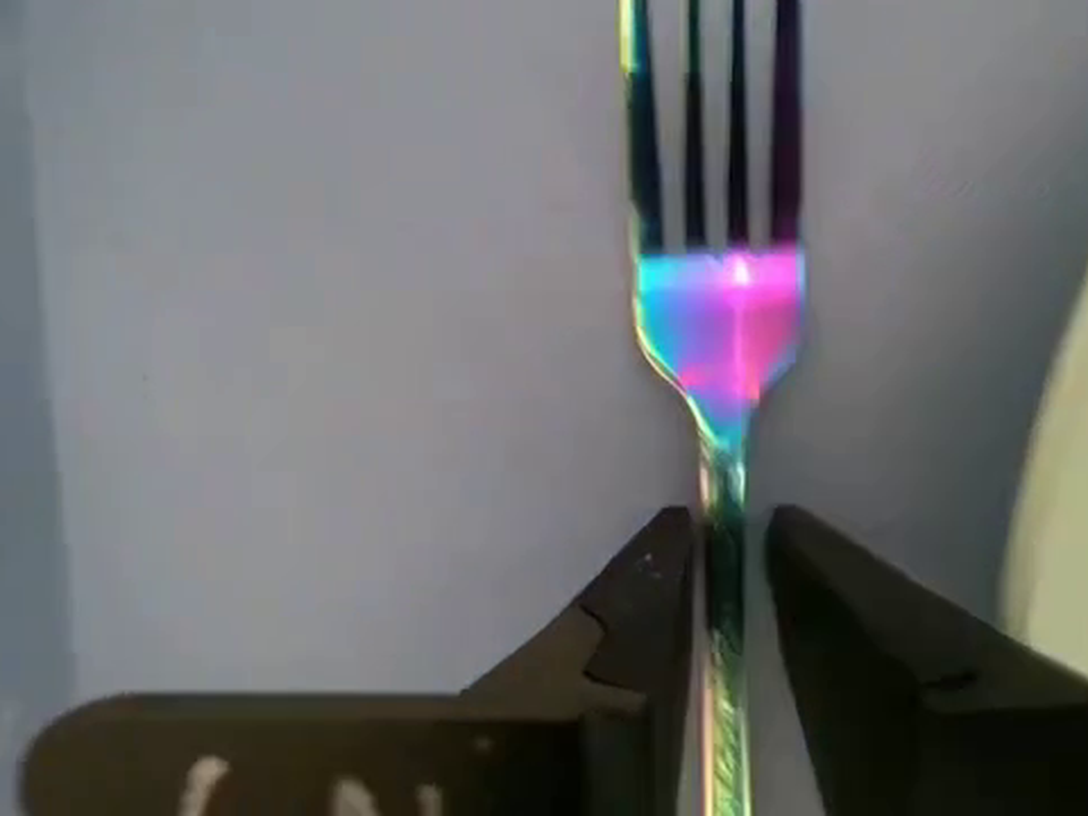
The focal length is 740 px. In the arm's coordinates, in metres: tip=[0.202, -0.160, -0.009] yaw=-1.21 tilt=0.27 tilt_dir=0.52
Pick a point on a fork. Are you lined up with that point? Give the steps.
Fork: pixel (717, 341)
Spot straight below the gripper: (723, 542)
Offset right in the picture: about -0.001 m
Offset up in the picture: about 0.029 m
Picture right, in the arm's axes = (cos(yaw), sin(yaw)) = (cos(-1.21), sin(-1.21)) = (0.353, -0.936)
Picture up, in the arm's axes = (-sin(yaw), cos(yaw)) = (0.936, 0.353)
Move = offset right * picture right + offset up * picture up = -0.001 * (0.353, -0.936) + 0.029 * (0.936, 0.353) = (0.027, 0.011) m
Goal = tip + move = (0.202, -0.160) + (0.027, 0.011) = (0.229, -0.149) m
Length of the move = sqrt(0.027^2 + 0.011^2) = 0.029 m
Lined up (within 0.02 m)? 0.029 >= 0.02, so no
